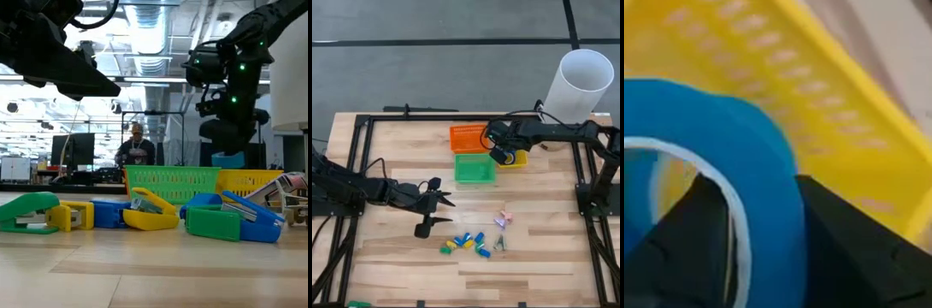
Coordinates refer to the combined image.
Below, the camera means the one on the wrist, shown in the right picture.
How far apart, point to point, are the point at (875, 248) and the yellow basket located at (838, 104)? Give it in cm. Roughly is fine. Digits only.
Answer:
9
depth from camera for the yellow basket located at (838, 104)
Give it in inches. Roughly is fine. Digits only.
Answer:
6
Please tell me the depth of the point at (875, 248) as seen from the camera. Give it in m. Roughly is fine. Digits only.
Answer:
0.08
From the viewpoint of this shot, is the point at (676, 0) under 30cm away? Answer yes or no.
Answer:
Yes
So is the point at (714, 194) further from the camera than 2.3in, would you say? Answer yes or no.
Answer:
Yes
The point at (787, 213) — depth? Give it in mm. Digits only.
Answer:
92
